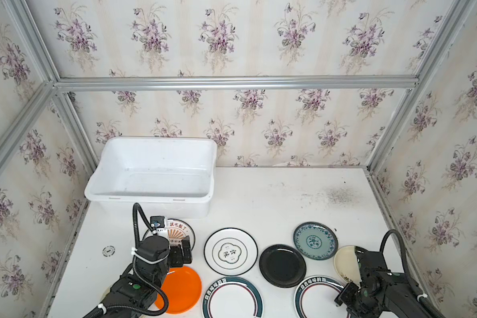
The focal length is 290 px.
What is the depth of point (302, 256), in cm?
95.9
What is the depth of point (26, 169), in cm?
86.0
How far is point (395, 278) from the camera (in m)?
0.628
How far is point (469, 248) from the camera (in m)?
0.817
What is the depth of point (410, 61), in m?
0.961
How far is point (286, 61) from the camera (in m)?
0.981
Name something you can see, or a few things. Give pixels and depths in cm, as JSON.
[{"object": "blue floral green plate", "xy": [316, 241], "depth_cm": 101.1}, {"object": "aluminium frame top bar", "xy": [404, 80], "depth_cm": 99.1}, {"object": "orange plastic plate", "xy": [181, 284], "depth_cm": 89.9}, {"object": "white plastic bin", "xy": [171, 178], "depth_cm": 119.8}, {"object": "white plate black flower outline", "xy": [231, 251], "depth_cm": 97.5}, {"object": "green rimmed white plate", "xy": [232, 307], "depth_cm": 85.5}]
